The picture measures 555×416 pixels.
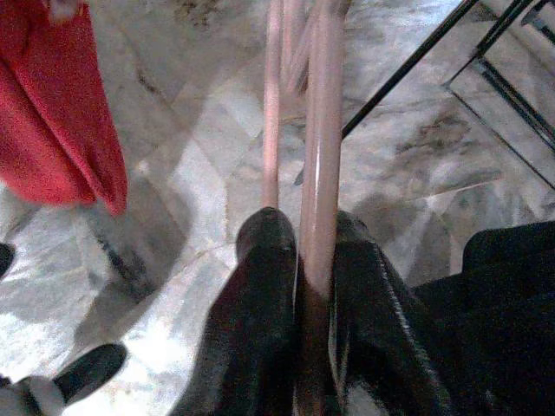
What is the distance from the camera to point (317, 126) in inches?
2.83

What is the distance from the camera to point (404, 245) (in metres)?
0.846

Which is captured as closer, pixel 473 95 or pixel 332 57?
pixel 332 57

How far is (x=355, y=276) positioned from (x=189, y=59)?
3.179ft

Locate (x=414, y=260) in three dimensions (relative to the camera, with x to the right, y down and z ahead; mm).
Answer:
(333, 133, 844)

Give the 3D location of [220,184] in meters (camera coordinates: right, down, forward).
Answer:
(-0.126, -0.048, 0.791)

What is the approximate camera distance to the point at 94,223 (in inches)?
27.81

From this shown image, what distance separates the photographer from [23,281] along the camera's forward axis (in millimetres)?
650

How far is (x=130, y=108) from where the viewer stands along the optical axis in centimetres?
83.4

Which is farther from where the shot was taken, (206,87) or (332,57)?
(206,87)

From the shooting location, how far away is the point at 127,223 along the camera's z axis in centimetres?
71.7

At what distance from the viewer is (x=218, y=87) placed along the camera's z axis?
90.2 centimetres

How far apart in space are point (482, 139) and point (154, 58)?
0.919 metres

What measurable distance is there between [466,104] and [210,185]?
2.477 feet

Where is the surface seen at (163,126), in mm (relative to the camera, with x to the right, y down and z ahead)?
(-268, -186, 830)

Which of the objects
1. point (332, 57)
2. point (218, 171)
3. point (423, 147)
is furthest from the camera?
point (423, 147)

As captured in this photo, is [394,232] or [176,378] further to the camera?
[394,232]

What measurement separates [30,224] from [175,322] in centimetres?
34.7

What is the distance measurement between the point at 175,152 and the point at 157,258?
0.252 metres

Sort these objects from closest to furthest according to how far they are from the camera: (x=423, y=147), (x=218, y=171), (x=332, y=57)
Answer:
(x=332, y=57)
(x=218, y=171)
(x=423, y=147)

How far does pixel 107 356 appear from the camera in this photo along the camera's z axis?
611 millimetres

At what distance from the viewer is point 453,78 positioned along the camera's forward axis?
103.4 cm

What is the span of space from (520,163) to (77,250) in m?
1.160
